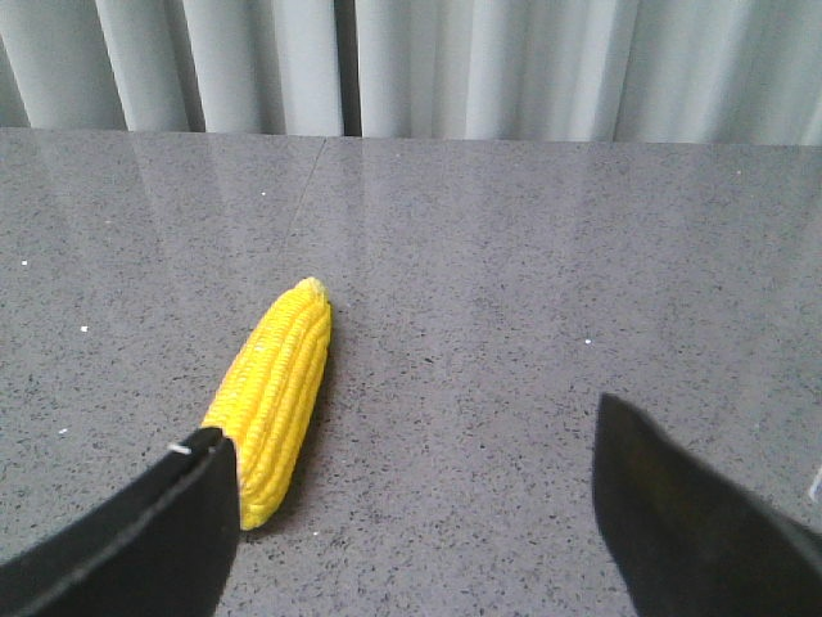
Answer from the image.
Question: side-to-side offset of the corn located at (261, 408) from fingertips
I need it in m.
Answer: left: 0.075

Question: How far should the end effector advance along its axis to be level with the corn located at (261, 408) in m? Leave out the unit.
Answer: 0.169

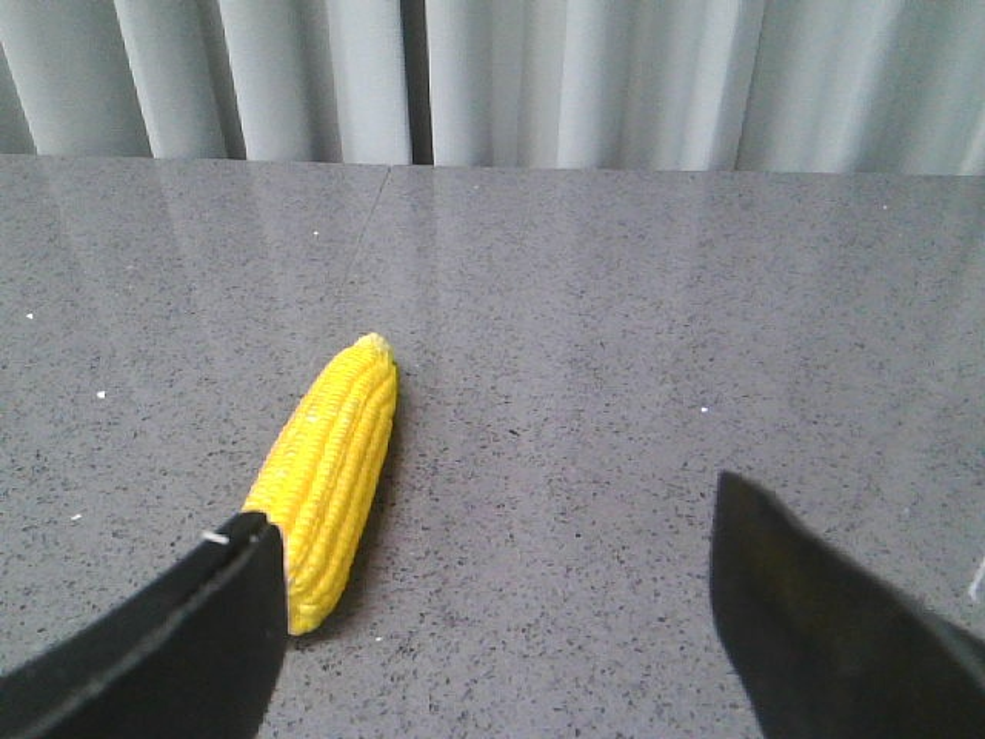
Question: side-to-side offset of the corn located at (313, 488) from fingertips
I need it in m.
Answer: left: 0.075

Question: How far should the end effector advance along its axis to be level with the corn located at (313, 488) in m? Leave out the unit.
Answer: 0.170

